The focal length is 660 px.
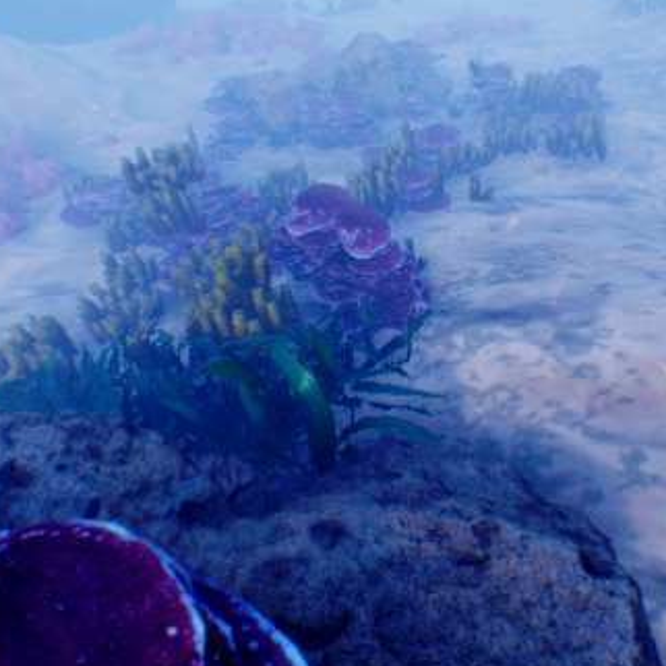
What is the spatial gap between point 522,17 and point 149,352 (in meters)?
20.5

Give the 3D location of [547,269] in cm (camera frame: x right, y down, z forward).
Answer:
(253, -76, 747)

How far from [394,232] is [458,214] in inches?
45.9

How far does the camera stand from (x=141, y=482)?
12.8 ft

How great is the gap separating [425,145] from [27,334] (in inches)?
303

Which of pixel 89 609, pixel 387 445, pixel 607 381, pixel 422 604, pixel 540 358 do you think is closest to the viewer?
pixel 89 609

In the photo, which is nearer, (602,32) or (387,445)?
(387,445)

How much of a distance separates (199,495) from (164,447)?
1.31ft

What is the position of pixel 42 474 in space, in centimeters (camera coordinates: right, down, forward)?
(-149, 71, 374)

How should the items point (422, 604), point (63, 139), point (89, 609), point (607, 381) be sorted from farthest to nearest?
1. point (63, 139)
2. point (607, 381)
3. point (422, 604)
4. point (89, 609)

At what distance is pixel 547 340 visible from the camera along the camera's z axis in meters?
6.13

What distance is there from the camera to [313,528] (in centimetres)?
365

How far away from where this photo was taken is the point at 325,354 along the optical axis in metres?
4.76

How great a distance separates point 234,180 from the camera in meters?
14.5

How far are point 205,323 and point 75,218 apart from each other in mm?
8009

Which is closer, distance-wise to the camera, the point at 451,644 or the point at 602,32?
the point at 451,644

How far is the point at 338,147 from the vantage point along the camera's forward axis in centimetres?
1517

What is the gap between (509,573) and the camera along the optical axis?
3.13 m

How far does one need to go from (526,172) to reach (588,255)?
5.41 m

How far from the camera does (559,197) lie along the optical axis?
11009 mm

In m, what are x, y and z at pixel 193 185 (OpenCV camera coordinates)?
(-2.66, -2.96, 13.17)

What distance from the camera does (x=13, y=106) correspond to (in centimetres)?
1709

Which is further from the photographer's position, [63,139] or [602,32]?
[602,32]
